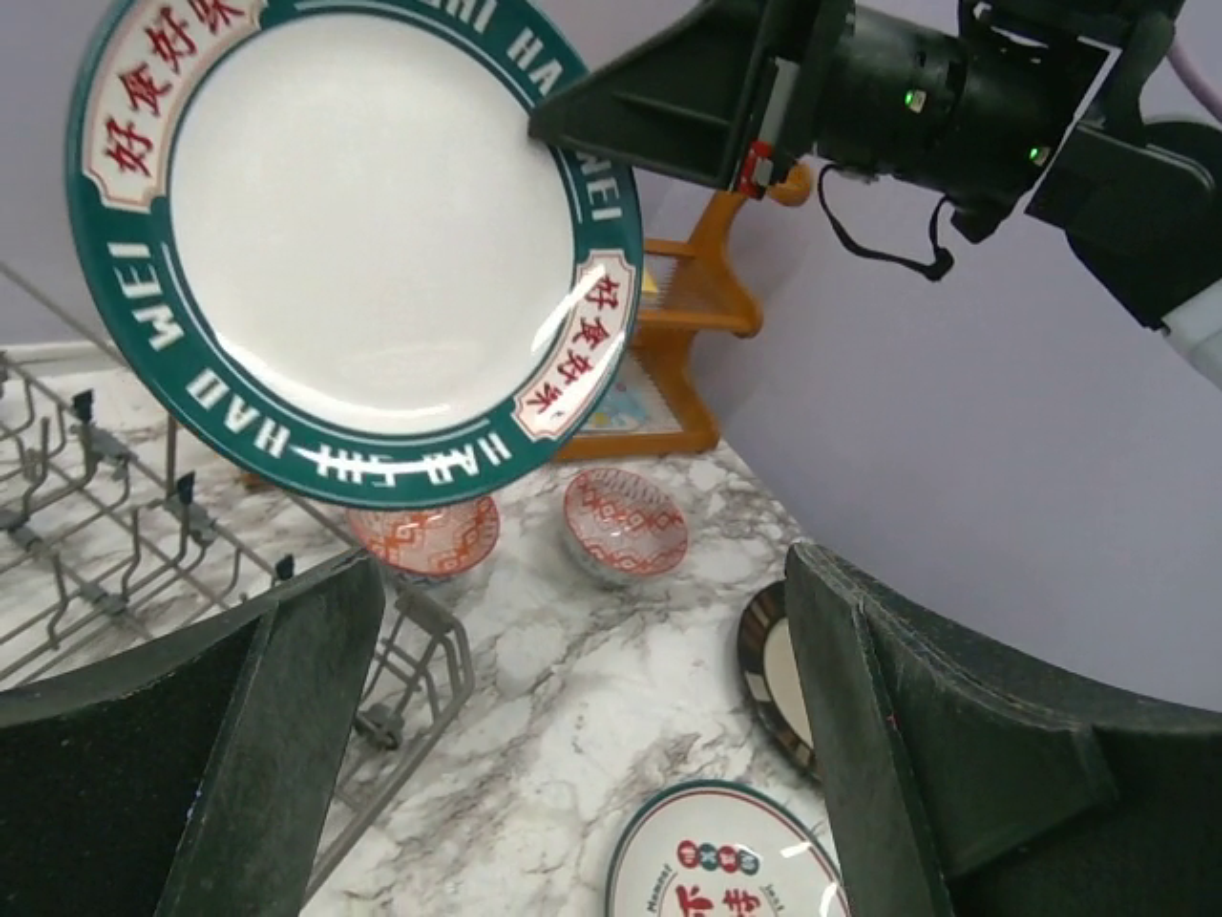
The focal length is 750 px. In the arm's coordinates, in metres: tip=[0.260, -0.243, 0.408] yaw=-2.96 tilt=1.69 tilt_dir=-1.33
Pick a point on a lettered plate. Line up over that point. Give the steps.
Lettered plate: pixel (375, 291)
Where the gripper would land: below the picture
Offset right in the picture ≈ -0.066 m
Offset up in the picture ≈ 0.154 m
Picture right, in the arm's axes = (cos(yaw), sin(yaw)) = (cos(-2.96), sin(-2.96)) = (-0.984, -0.181)
Picture up, in the arm's axes = (-sin(yaw), cos(yaw)) = (0.181, -0.984)
Move = offset right × picture right + offset up × picture up = -0.066 × (-0.984, -0.181) + 0.154 × (0.181, -0.984) = (0.093, -0.140) m
New position = tip + move = (0.260, -0.243) + (0.093, -0.140) = (0.353, -0.383) m
Distance to move = √(0.093² + (-0.140)²) = 0.168 m
Lined up before moving (within 0.02 m)? 0.168 ≥ 0.02, so no
